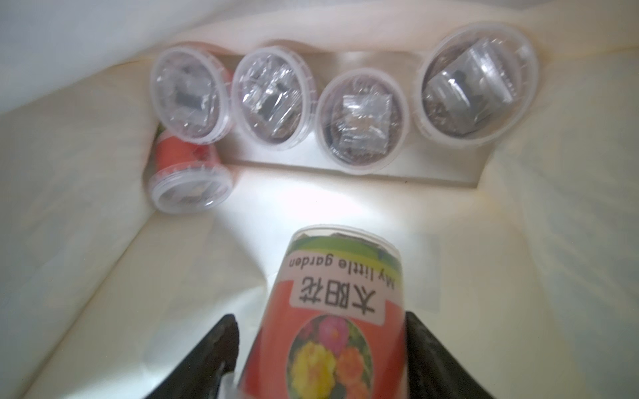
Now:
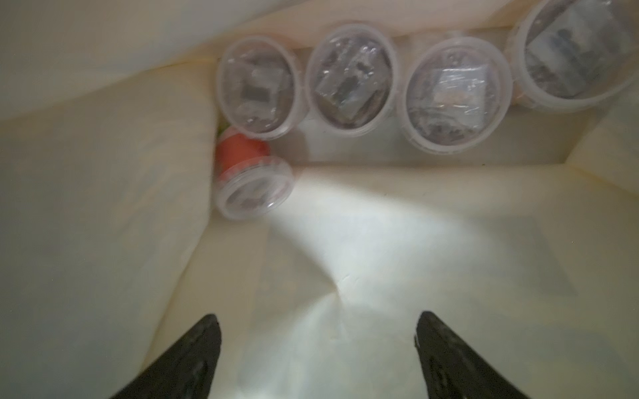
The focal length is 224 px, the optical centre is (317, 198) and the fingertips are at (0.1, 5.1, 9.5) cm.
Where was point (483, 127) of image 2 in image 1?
[387, 152]
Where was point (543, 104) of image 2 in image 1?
[434, 139]
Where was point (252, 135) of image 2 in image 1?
[186, 139]
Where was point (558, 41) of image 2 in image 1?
[451, 82]
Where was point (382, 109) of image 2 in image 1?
[298, 129]
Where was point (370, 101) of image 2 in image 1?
[290, 120]
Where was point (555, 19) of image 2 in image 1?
[456, 58]
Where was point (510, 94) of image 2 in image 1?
[409, 125]
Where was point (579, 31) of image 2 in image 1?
[472, 74]
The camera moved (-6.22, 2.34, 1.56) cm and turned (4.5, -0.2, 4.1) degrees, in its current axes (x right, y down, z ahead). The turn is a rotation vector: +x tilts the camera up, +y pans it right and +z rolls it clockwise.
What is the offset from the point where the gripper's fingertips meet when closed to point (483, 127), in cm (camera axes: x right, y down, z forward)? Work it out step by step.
Match in image 1: (387, 152)
Lens distortion: small
Without the rotation = (387, 152) rotated by (-4.5, 0.2, -4.1) degrees = (384, 165)
Disparity in x = 384 - 483 = -99 px
Pixels from centre = 384 - 317 = 67 px
Depth = (focal length · move right - pixels from centre · move ahead) / disparity = (224 · (-6.22) - 67 · 1.56) / (-99) = (-1393.28 - 104.52) / (-99) = -1497.8 / (-99) = 15.1 cm
Right of the camera ≈ 11.2 cm
Down from the camera ≈ -4.5 cm
Offset = (right, down, depth) - fingertips = (11.2, -4.5, 15.1) - (0.1, 5.1, 9.5) = (11.1, -9.6, 5.6) cm
Between the fingers? no
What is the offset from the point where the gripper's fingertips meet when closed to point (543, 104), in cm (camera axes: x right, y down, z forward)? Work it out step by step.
Match in image 1: (434, 139)
Lens distortion: small
Without the rotation = (434, 139) rotated by (-4.5, 0.2, -4.1) degrees = (429, 149)
Disparity in x = 429 - 543 = -114 px
Pixels from centre = 429 - 317 = 112 px
Depth = (focal length · move right - pixels from centre · move ahead) / disparity = (224 · (-6.22) - 112 · 1.56) / (-114) = (-1393.28 - 174.72) / (-114) = -1568 / (-114) = 13.8 cm
Right of the camera ≈ 14.0 cm
Down from the camera ≈ -5.4 cm
Offset = (right, down, depth) - fingertips = (14.0, -5.4, 13.8) - (0.1, 5.1, 9.5) = (13.9, -10.5, 4.3) cm
Between the fingers? no
